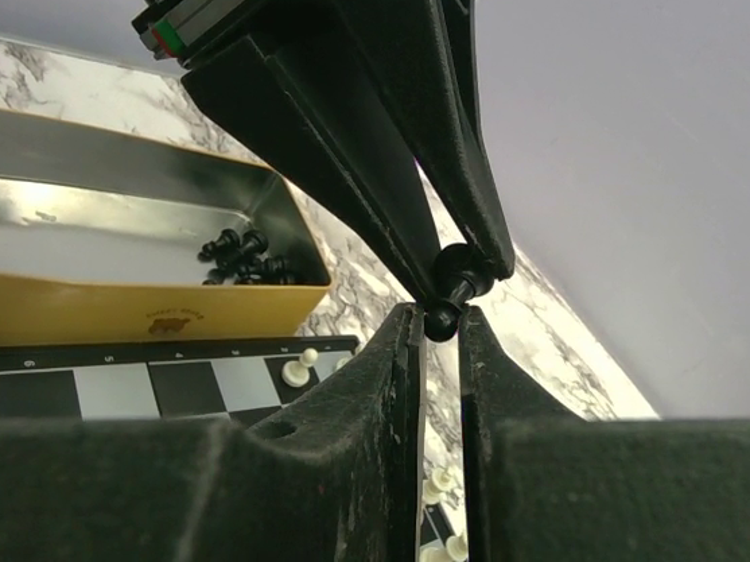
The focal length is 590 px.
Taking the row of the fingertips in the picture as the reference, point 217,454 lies below it.
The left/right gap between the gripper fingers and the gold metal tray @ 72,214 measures 22.1 cm to the left.
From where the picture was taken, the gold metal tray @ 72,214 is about 33.7 cm away.
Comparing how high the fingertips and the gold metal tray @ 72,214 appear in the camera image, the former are lower.
